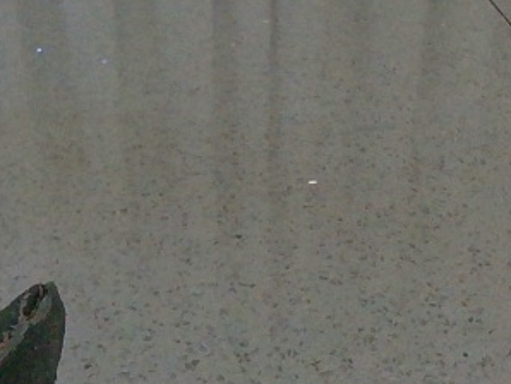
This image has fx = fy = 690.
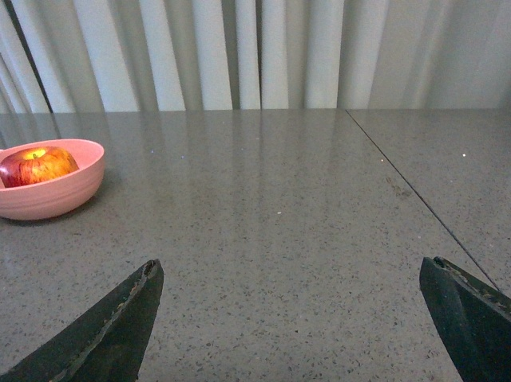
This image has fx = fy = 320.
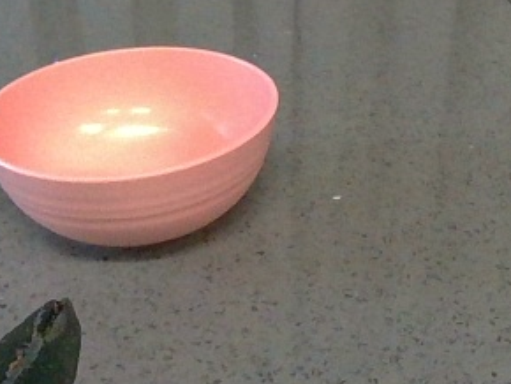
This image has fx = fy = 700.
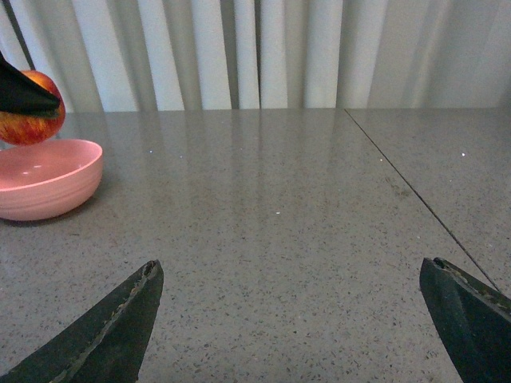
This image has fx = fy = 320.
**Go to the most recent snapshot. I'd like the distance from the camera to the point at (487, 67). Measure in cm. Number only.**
68.3

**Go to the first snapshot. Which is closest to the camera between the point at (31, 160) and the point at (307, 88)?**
point at (31, 160)

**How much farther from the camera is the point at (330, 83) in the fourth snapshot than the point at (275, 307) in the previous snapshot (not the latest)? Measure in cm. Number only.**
41.4

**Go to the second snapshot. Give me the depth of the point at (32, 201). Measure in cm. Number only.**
29.6

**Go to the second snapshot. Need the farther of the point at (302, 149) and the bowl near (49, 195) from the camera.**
point at (302, 149)

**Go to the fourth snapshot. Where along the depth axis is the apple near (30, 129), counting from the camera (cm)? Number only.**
28.1

